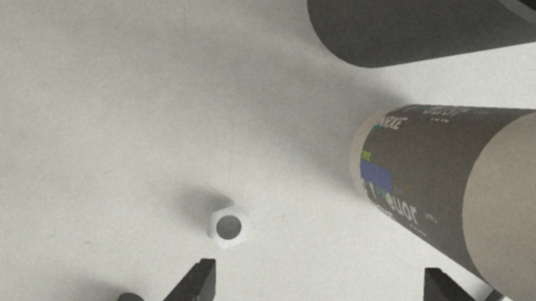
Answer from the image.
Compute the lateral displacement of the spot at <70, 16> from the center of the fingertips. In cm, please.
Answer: 11.5 cm to the left to line up with the spot at <70, 16>.
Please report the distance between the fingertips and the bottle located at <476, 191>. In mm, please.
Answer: The gap is 74 mm.
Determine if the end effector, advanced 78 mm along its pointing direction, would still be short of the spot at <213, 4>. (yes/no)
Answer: no
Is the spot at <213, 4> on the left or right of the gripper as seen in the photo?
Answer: Left.
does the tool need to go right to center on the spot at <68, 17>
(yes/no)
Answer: no
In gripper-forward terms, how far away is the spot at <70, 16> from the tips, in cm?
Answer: The spot at <70, 16>: 2.5 cm.
